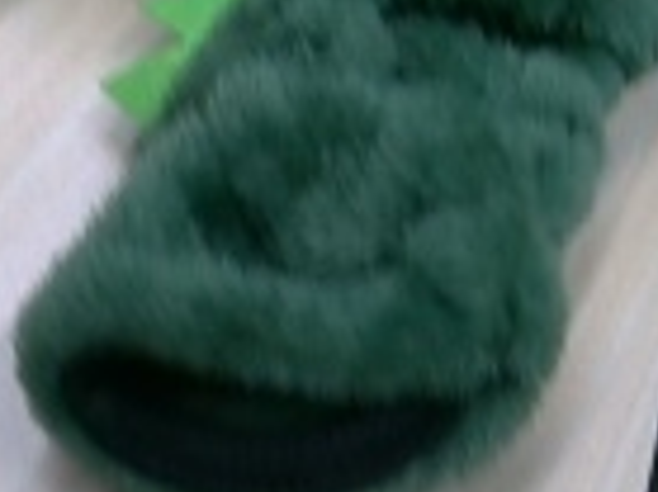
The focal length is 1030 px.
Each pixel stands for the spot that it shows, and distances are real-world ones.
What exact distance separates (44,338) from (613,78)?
10.1cm

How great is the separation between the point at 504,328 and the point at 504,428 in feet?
0.043

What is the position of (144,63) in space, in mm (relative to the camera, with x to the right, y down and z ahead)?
(-30, -29, 165)

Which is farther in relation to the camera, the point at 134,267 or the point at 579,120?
the point at 579,120

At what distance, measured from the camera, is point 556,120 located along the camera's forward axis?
0.157 m

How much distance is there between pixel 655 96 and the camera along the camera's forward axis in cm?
18.7

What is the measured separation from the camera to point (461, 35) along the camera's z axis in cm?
16.3

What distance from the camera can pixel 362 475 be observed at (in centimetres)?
12.5

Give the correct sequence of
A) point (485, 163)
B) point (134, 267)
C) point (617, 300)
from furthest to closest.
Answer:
point (617, 300)
point (485, 163)
point (134, 267)

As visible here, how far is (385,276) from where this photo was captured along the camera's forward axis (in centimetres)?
12.9

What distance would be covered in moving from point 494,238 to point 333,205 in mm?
20

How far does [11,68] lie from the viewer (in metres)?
0.170

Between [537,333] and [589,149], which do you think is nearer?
[537,333]

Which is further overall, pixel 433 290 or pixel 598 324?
pixel 598 324

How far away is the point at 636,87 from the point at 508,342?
0.077 m

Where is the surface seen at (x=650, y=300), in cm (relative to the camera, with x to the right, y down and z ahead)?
(4.7, 0.9, 16.4)

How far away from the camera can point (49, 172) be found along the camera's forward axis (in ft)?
0.526

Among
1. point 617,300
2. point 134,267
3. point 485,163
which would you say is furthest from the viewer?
point 617,300

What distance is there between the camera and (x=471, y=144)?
5.66 inches

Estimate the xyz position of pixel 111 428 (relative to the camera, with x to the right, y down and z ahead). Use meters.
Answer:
(-0.027, 0.022, 0.122)

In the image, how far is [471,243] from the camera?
0.131m

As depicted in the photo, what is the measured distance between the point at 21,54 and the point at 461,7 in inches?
2.85
